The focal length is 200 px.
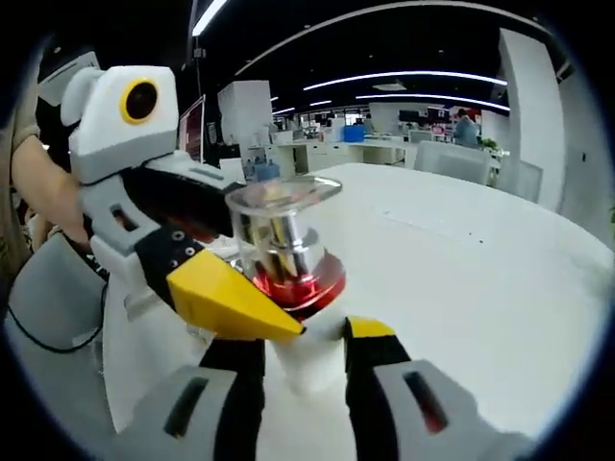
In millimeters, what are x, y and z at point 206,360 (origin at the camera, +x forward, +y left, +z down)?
(61, 40, 53)

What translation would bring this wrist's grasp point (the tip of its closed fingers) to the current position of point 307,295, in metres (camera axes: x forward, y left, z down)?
(-0.046, 0.010, -0.028)

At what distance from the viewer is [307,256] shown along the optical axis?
0.260 feet

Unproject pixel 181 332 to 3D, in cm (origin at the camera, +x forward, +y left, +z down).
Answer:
(19.0, 15.2, 12.7)

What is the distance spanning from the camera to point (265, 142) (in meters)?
3.852

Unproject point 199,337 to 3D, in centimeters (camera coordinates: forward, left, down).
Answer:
(18.5, 12.2, 12.4)

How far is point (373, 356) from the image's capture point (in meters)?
0.066

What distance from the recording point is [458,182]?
637mm

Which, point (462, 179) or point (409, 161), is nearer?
point (462, 179)

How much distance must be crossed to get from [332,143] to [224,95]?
10.960 ft

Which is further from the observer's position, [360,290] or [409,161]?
[409,161]

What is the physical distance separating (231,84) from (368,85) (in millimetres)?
3649

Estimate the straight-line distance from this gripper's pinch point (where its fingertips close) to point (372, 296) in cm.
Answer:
12.6

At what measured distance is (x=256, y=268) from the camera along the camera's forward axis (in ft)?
0.270

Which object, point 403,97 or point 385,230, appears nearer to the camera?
point 385,230

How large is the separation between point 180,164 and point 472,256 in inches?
15.82

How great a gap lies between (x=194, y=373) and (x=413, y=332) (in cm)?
20.2

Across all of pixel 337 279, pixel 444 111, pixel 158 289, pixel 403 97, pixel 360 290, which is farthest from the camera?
pixel 403 97

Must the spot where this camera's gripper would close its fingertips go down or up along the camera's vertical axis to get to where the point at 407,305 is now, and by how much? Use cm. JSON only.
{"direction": "down", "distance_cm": 3.4}

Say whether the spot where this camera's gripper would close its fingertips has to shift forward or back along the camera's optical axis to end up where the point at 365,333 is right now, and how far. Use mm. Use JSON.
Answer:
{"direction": "back", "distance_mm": 44}

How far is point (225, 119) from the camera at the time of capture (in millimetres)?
4102

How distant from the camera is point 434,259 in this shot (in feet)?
0.876

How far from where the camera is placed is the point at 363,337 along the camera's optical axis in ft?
0.264

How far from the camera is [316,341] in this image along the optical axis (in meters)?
0.092

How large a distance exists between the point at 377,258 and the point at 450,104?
606.7 cm

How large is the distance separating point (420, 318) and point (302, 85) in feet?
19.469

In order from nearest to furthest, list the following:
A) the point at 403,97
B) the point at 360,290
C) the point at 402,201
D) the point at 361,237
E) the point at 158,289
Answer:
the point at 158,289, the point at 360,290, the point at 361,237, the point at 402,201, the point at 403,97
